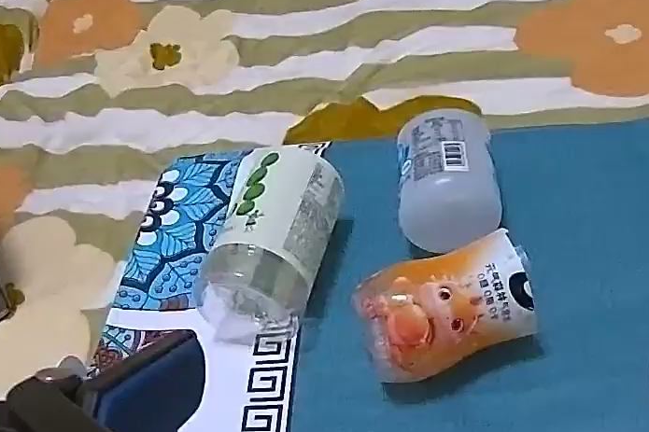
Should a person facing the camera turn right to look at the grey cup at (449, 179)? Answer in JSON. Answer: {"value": "no"}
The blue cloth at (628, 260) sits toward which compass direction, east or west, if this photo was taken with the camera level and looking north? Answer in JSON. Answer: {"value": "east"}
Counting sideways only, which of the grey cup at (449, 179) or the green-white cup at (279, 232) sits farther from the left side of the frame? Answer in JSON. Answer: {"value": "the grey cup"}
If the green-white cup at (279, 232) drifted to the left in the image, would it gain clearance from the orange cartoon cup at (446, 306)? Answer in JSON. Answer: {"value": "yes"}
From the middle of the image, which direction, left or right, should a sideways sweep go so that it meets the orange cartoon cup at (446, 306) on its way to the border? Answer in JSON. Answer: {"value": "right"}
